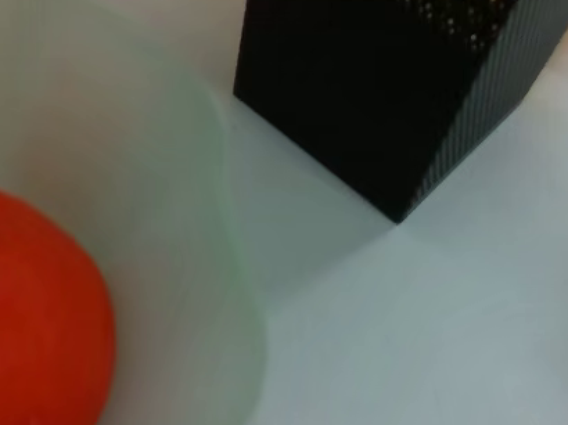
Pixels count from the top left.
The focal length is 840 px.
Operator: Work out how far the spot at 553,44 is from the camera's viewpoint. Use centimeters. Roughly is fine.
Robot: 26 centimeters
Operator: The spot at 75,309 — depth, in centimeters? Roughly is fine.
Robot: 18 centimeters
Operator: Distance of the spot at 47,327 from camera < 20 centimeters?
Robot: Yes
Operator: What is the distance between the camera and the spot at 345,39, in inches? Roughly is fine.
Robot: 9 inches
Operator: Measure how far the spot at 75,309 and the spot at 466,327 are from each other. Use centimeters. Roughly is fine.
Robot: 12 centimeters
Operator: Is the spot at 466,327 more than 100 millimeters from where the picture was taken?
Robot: Yes
